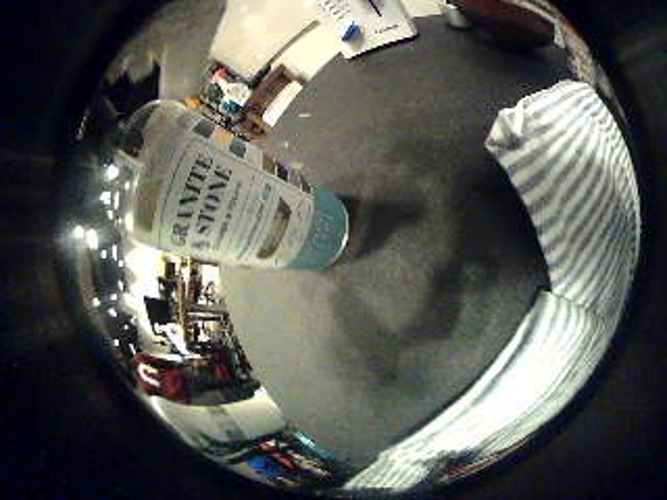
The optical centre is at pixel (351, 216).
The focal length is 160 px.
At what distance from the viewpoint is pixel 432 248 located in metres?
0.090

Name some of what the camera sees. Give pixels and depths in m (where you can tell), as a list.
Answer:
- striped cloth [578, 186]
- grey tabletop [417, 134]: 0.121 m
- spray bottle [224, 196]: 0.050 m

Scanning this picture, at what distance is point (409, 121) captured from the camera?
0.427 feet

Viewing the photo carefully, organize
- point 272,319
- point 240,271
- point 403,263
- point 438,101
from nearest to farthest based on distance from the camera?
point 403,263 < point 438,101 < point 272,319 < point 240,271

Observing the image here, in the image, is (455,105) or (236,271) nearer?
(455,105)

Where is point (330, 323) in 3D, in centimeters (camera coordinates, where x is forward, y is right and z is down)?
(10.7, -1.9, 9.1)

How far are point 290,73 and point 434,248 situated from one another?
1.224 meters

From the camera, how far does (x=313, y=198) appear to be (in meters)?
0.093

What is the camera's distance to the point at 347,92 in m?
0.208

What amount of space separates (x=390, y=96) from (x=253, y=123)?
1.060 metres

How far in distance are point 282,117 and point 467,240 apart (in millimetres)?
416

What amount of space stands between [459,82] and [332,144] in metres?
0.162

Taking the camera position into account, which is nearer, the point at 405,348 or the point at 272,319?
the point at 405,348

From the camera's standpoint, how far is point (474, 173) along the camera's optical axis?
89 millimetres

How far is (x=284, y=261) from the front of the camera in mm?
83

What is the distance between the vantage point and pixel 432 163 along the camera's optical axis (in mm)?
107

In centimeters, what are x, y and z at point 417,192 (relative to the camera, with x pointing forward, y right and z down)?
(10.7, 4.5, -1.2)

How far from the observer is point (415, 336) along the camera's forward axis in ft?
0.250
